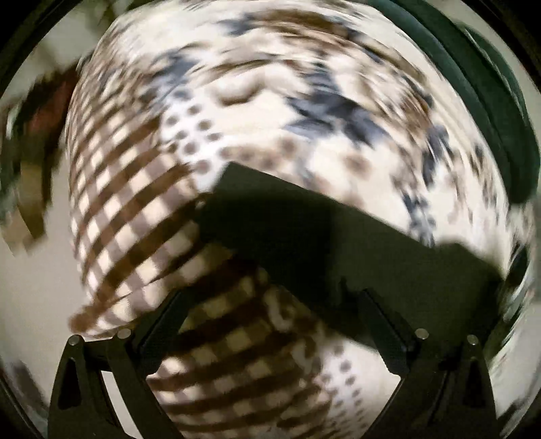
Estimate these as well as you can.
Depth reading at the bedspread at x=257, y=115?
12.6 cm
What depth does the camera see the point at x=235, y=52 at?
13.3 cm
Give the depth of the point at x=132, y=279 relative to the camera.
10.0 cm
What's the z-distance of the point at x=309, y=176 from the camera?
12.5 cm
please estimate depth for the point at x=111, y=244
10.1 cm
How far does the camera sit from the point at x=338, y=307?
11.2 cm
